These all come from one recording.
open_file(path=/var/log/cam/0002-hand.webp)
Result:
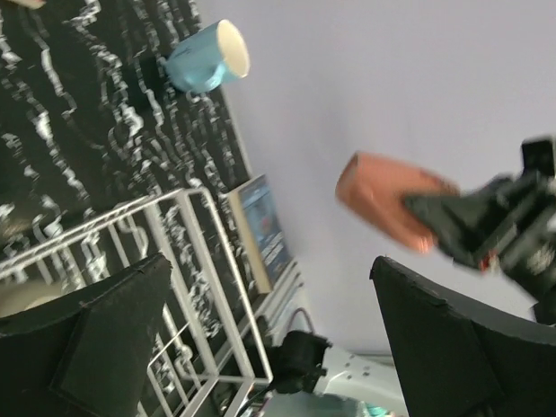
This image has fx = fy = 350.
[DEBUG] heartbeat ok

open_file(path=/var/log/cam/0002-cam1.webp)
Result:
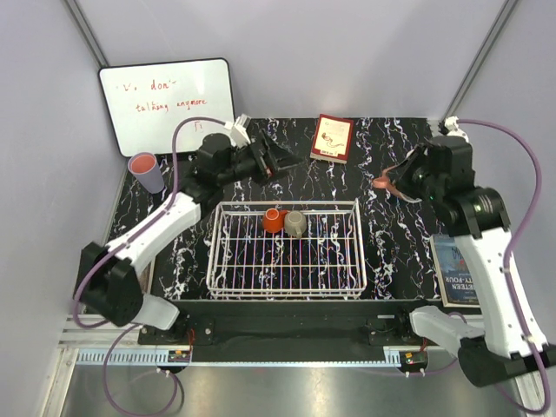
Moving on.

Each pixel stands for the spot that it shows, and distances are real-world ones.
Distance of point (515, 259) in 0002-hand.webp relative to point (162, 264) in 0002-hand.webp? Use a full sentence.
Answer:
The straight-line distance between point (162, 264) in 0002-hand.webp and point (515, 259) in 0002-hand.webp is 305 millimeters.
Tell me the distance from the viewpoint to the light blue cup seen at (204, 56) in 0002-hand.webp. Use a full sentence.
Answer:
The z-distance from the camera to the light blue cup seen at (204, 56) in 0002-hand.webp is 500 millimeters.
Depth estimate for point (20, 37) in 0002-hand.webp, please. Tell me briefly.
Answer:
Point (20, 37) in 0002-hand.webp appears at a camera distance of 354 millimeters.
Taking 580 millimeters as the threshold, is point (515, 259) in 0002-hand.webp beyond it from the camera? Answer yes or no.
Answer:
No.
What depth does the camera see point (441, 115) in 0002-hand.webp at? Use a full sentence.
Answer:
From where the picture was taken, point (441, 115) in 0002-hand.webp is about 636 millimeters away.
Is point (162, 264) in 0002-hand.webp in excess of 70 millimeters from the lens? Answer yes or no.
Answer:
Yes.
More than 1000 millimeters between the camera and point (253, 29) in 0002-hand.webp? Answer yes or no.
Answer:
No.
